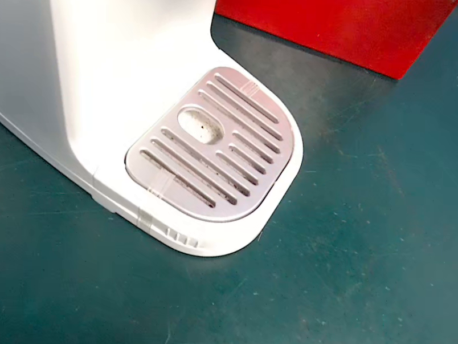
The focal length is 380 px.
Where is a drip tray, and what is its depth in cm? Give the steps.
Position in the image: (210, 157)
Opposite edges: (174, 107), (263, 200)
Size in the image = √((263 - 174)² + (200 - 107)²) = 129 px
Actual size ≈ 6.7 cm
Depth = focal length × actual size / size in the image = 380 × 6.7 / 129 = 19.7 cm
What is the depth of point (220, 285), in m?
0.193
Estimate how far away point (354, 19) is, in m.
0.268
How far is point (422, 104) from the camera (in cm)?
29.9
